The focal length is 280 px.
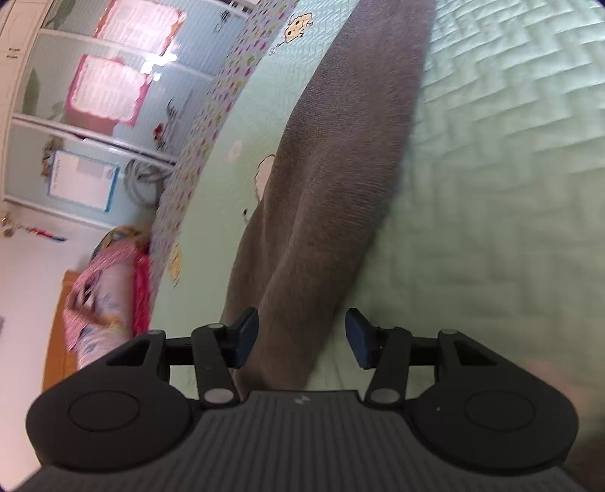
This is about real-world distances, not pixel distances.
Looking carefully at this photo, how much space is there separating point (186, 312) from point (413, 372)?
0.46 m

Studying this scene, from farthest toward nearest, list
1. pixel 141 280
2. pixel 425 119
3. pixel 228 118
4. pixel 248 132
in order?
pixel 141 280
pixel 228 118
pixel 248 132
pixel 425 119

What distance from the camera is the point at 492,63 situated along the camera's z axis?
112 millimetres

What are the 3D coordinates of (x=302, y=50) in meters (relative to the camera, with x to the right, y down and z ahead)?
(-0.001, -0.284, 0.335)

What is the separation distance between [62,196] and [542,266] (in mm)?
2650

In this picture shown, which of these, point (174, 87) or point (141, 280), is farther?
point (174, 87)

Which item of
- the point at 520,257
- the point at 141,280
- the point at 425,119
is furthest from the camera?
the point at 141,280

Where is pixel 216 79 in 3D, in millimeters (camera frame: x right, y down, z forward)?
(-349, -674, 944)

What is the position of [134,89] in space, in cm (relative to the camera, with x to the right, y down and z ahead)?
(-119.9, -112.0, 150.2)

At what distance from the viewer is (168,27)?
1.33 meters

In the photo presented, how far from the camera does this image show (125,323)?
0.89 meters

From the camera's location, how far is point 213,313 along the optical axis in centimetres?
36.4

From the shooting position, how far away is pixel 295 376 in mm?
163

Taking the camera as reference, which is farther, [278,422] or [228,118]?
[228,118]

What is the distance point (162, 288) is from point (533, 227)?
2.633ft

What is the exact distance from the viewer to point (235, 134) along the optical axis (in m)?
0.47

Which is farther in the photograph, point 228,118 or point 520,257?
point 228,118

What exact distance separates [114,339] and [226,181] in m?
0.79

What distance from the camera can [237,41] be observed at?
88.0cm

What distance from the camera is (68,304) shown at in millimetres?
836

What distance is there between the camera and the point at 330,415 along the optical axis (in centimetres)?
5.3

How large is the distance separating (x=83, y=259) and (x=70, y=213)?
56.6 centimetres

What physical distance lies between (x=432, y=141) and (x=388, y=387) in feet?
0.46
